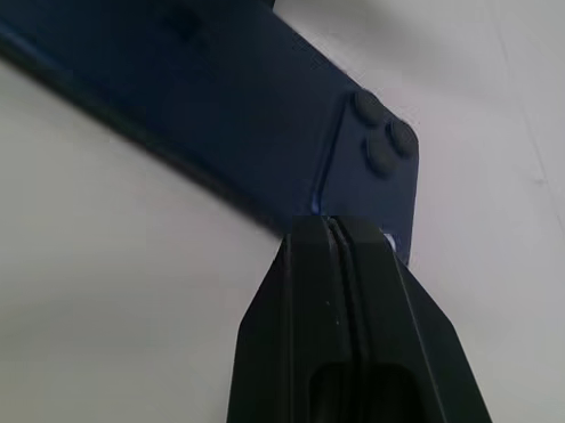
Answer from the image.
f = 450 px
How far off is the spot at (216, 225) from whoever took this picture?
124 mm
Along the viewing direction, how far away is the spot at (355, 236)?
79 mm
At what distance from the camera does the spot at (535, 189) appear?
249 mm
Could you estimate how far the spot at (152, 176) is from the camera?
119 mm
If you stretched a string from the spot at (152, 176) straight to the spot at (21, 107), how long would it be?
35 mm
Between the spot at (325, 189) and the spot at (21, 107), which is at greater depth?
the spot at (325, 189)
